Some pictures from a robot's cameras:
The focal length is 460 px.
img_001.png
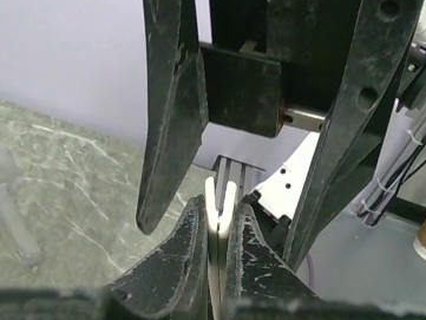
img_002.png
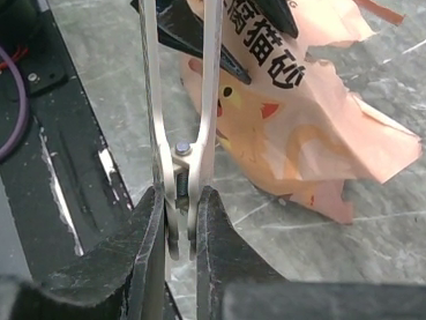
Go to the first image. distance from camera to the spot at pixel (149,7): 7.7 inches.
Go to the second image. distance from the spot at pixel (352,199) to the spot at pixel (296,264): 3.3 inches.
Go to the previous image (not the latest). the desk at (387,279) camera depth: 29.3 inches.
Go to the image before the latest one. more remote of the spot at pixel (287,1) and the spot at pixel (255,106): The spot at pixel (255,106).
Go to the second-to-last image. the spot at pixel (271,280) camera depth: 3.3 inches.
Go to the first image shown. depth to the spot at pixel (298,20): 7.5 inches.
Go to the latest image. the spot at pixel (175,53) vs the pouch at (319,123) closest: The pouch at (319,123).
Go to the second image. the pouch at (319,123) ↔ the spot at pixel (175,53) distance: 10.7 inches.
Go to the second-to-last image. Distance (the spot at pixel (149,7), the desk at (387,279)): 26.9 inches.
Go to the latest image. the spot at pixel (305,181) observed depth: 13.6 inches.
